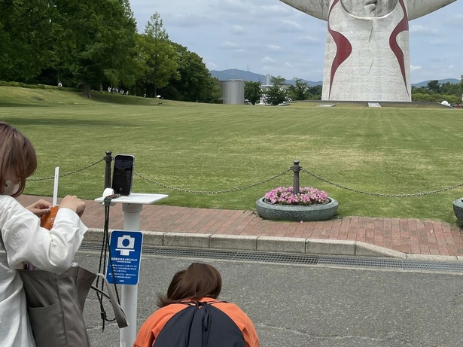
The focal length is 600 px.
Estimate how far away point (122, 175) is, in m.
2.912
